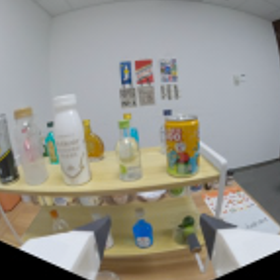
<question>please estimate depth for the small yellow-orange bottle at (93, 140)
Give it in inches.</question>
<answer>14.6 in</answer>
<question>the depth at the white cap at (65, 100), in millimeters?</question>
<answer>244 mm</answer>
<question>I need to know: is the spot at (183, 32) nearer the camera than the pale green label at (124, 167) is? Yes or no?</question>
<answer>no</answer>
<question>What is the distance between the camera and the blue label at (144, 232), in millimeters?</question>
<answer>302 mm</answer>
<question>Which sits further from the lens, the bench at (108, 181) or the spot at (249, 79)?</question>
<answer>the spot at (249, 79)</answer>
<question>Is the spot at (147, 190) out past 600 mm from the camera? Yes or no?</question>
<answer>no</answer>
